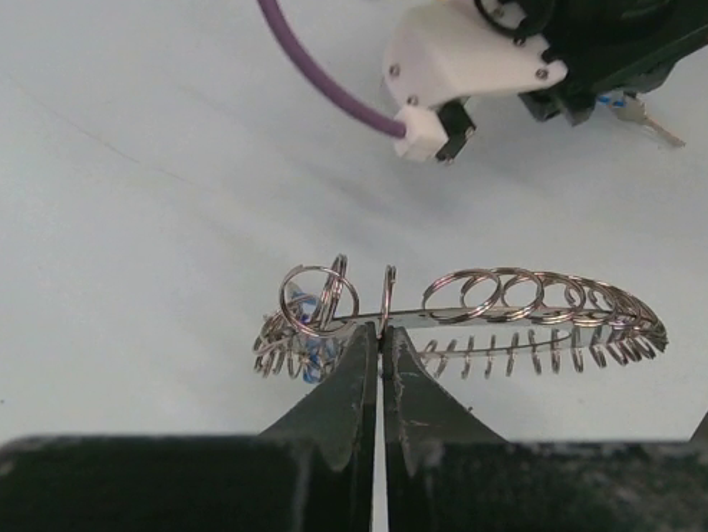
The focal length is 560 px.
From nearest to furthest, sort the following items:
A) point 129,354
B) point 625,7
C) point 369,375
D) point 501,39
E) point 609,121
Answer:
point 369,375
point 625,7
point 501,39
point 609,121
point 129,354

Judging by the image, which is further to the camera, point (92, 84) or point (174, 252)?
point (92, 84)

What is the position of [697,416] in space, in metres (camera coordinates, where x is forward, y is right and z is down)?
(0.294, 0.188, 0.082)

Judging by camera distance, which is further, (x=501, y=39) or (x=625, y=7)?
(x=501, y=39)

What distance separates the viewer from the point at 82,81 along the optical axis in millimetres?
481

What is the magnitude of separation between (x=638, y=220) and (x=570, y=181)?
47 millimetres

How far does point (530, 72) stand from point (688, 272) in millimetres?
169

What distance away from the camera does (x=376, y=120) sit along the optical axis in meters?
0.261

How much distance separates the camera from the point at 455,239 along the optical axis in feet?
1.174

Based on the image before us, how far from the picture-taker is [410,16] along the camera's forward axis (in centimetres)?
24.7

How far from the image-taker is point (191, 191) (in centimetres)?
42.0

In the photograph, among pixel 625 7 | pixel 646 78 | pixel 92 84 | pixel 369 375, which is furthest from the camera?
pixel 92 84

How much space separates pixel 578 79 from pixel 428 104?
0.064 m

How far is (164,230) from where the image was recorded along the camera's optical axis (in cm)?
41.6

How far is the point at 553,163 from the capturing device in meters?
0.356

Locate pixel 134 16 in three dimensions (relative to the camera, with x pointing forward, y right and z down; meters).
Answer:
(0.489, -0.187, -0.212)

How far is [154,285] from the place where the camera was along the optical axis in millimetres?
404

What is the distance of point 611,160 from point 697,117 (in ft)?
0.198

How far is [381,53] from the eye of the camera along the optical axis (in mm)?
415

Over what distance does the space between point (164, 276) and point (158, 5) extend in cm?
24.5

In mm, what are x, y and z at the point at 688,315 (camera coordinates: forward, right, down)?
(309, 192, 28)

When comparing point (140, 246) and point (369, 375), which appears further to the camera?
point (140, 246)

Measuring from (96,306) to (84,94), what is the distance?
0.188 m
